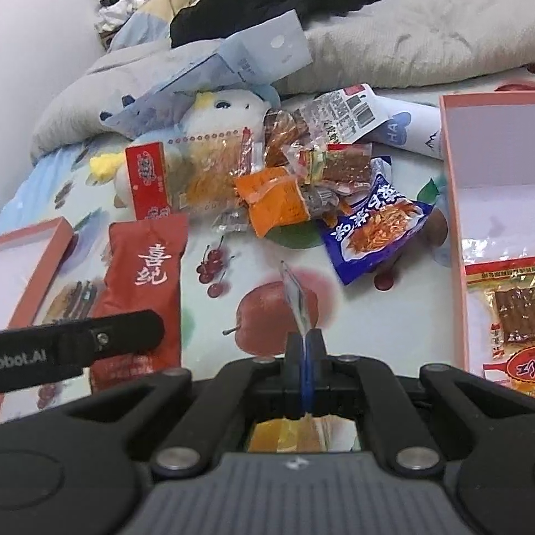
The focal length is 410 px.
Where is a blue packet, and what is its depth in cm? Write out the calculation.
Pixel: (382, 221)
Edge pixels: (330, 257), (406, 197)
Apparent size = sqrt((406 - 330)^2 + (257 - 197)^2) = 97 px
Physical size: about 9.6 cm
Depth = focal length * physical size / apparent size = 410 * 9.6 / 97 = 40.6 cm
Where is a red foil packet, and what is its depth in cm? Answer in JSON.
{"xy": [147, 248], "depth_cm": 24.2}
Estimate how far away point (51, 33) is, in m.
1.326
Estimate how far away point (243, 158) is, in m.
0.465
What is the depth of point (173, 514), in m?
0.042
